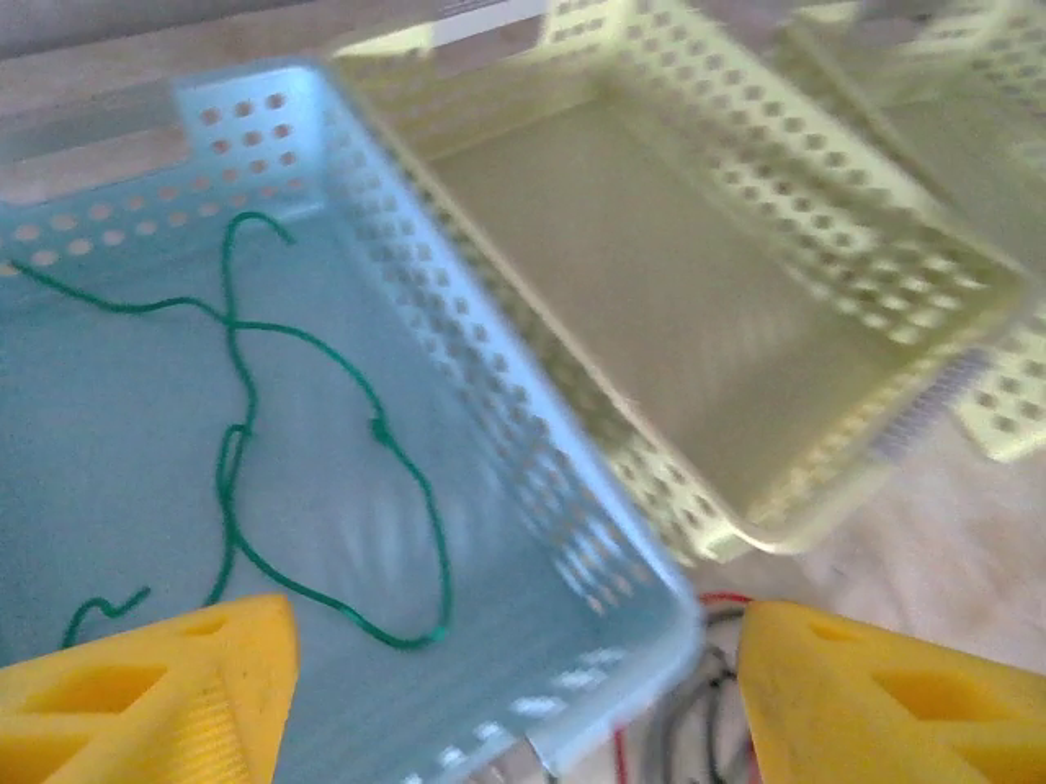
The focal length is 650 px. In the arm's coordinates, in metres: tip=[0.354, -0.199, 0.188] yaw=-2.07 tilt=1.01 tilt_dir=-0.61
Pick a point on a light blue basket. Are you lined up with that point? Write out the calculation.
Light blue basket: pixel (576, 624)
Where the gripper would land if lowered vertically: (437, 725)
Gap right in the image ≈ 0.054 m
Gap up in the image ≈ 0.039 m
Image right, in the arm's axes = (cos(yaw), sin(yaw)) = (cos(-2.07), sin(-2.07)) = (-0.479, -0.878)
Image up, in the arm's axes = (-sin(yaw), cos(yaw)) = (0.878, -0.479)
Move = gap right × image right + gap up × image up = 0.054 × (-0.479, -0.878) + 0.039 × (0.878, -0.479) = (0.008, -0.066) m
Target = tip + move = (0.354, -0.199) + (0.008, -0.066) = (0.362, -0.265) m
Length of the move = √(0.008² + (-0.066)²) = 0.066 m
Lined up (within 0.02 m)? 0.066 ≥ 0.02, so no
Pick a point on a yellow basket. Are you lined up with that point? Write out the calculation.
Yellow basket: pixel (736, 286)
Where the gripper would land if lowered vertically: (437, 725)
Gap right in the image ≈ 0.156 m
Gap up in the image ≈ 0.228 m
Image right, in the arm's axes = (cos(yaw), sin(yaw)) = (cos(-2.07), sin(-2.07)) = (-0.479, -0.878)
Image up, in the arm's axes = (-sin(yaw), cos(yaw)) = (0.878, -0.479)
Move = gap right × image right + gap up × image up = 0.156 × (-0.479, -0.878) + 0.228 × (0.878, -0.479) = (0.125, -0.246) m
Target = tip + move = (0.354, -0.199) + (0.125, -0.246) = (0.479, -0.445) m
Length of the move = √(0.125² + (-0.246)²) = 0.276 m
Lined up (within 0.02 m)? 0.276 ≥ 0.02, so no
